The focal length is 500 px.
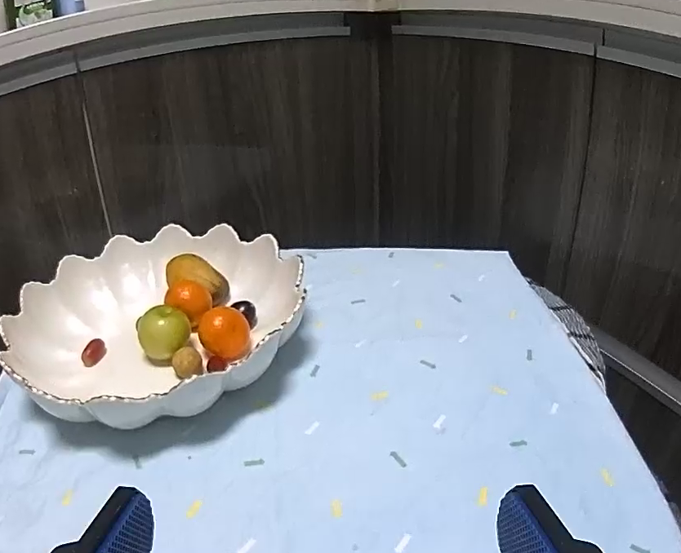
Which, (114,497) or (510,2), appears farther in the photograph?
(510,2)

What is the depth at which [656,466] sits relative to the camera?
1.604ft

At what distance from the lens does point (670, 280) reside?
44.0 centimetres

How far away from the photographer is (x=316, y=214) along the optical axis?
80.9 centimetres

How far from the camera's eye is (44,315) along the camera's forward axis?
1.425 ft

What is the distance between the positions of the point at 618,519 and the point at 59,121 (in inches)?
27.32

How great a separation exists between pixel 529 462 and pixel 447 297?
0.747 feet

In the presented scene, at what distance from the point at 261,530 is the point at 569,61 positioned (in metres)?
0.53

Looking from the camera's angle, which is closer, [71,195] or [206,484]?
[206,484]

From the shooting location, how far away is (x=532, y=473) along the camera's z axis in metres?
0.31

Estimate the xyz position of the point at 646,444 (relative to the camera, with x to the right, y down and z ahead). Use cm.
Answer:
(37.1, 18.7, 50.0)

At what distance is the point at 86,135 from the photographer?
0.56 meters

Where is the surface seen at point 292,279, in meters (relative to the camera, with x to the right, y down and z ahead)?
(-0.043, 0.002, 0.454)

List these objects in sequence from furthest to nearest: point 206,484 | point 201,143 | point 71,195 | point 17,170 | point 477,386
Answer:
point 201,143 > point 71,195 > point 17,170 > point 477,386 > point 206,484

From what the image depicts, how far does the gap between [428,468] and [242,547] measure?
0.447ft

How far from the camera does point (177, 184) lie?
2.176ft

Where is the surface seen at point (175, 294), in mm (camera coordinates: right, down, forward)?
(-153, 15, 451)

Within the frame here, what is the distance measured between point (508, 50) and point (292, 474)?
518 millimetres

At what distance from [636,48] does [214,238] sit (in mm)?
485

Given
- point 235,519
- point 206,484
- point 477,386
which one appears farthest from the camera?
point 477,386

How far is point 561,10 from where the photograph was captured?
1.439 feet

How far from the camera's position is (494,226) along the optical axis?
652 millimetres

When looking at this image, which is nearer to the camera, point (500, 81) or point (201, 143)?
point (500, 81)
